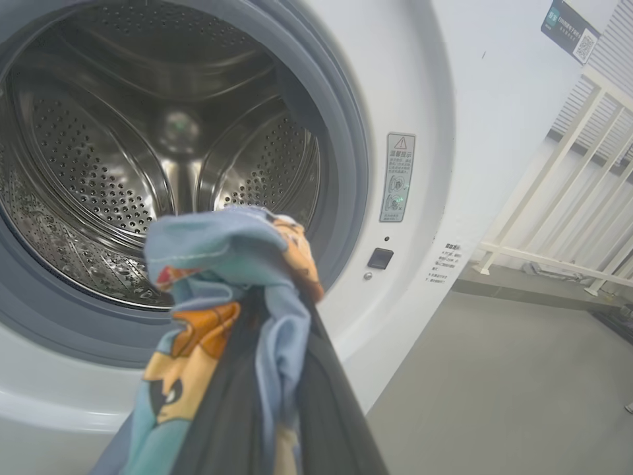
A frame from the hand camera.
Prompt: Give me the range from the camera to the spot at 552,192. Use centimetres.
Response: 138.1 centimetres

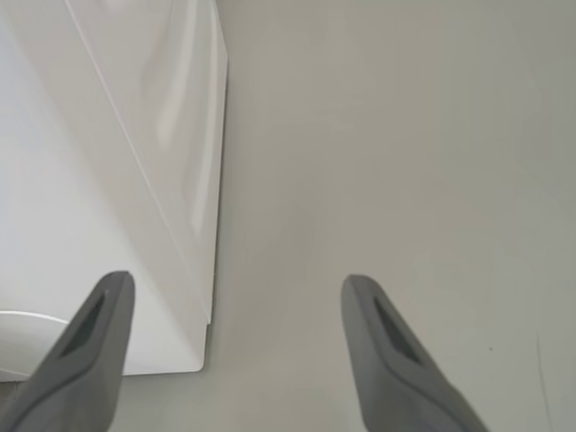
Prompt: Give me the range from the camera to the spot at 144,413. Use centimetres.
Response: 41.7 centimetres

